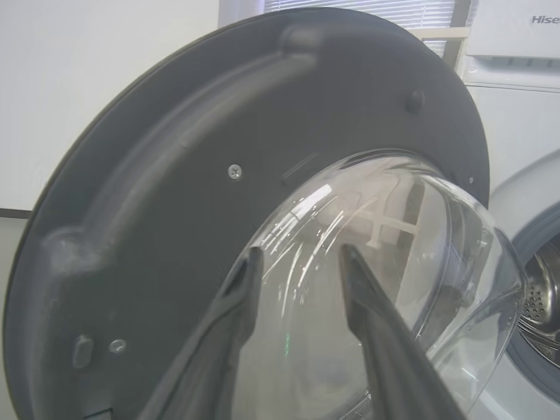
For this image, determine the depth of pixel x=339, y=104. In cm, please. About 12.8 cm.
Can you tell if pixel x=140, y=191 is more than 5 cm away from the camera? Yep
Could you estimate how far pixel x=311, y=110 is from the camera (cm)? 12.2 cm or so.
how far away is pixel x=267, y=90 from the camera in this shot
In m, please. 0.112 m, roughly.
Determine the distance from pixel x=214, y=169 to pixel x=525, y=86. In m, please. It comes to 0.393 m.
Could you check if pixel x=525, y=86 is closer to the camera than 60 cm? Yep
